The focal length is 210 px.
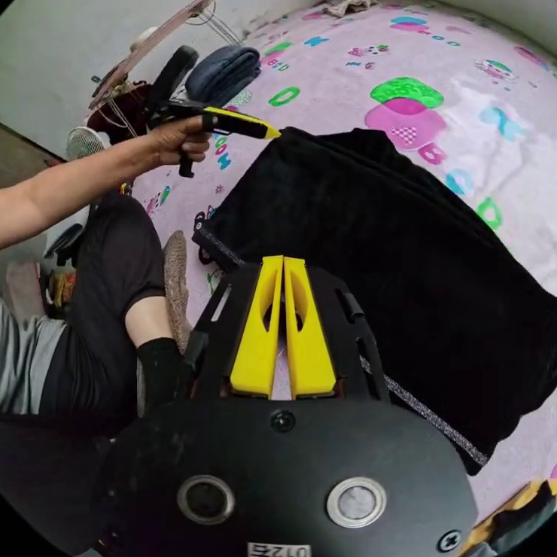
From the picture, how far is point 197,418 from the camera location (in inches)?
1.87

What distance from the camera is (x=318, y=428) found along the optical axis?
46mm

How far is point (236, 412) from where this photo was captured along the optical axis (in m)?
0.050

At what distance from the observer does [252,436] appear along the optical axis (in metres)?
0.045

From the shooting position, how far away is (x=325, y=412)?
0.050 m

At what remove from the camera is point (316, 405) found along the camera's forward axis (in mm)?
51

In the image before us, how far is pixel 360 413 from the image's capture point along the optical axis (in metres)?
0.049

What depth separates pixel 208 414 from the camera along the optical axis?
49mm

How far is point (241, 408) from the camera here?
2.00 inches
